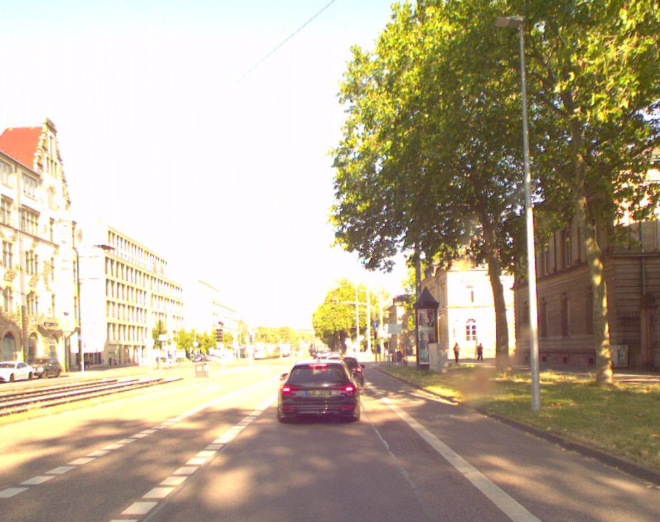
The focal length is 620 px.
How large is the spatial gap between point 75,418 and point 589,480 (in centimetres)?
1210

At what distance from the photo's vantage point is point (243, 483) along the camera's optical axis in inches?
276

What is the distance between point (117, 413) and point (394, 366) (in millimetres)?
30065

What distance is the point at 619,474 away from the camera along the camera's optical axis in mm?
7235

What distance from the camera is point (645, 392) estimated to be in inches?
607

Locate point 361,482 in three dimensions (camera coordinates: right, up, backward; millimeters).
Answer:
(372, -2612, -7053)

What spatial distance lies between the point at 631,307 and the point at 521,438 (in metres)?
21.7

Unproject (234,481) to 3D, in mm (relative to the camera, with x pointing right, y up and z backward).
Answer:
(-1172, -2656, -7218)

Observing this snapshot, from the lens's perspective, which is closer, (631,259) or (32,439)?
(32,439)

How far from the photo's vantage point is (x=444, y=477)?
7.26 meters

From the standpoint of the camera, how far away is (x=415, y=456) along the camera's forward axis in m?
8.77

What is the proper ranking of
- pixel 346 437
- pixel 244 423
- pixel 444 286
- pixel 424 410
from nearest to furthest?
pixel 346 437, pixel 244 423, pixel 424 410, pixel 444 286

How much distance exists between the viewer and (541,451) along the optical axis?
9.07 meters

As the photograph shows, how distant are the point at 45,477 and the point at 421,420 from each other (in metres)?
8.38

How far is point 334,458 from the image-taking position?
341 inches

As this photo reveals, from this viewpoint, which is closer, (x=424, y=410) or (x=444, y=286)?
(x=424, y=410)

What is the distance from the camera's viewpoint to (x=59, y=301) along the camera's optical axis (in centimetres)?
6084

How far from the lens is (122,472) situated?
7.84 meters

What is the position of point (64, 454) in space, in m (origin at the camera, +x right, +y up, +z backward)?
(-4.18, -3.00, -9.28)

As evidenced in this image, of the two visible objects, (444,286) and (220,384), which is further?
(444,286)

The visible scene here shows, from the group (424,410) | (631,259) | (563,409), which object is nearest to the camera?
(563,409)

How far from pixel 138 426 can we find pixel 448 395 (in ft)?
34.2

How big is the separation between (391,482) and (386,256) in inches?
1059
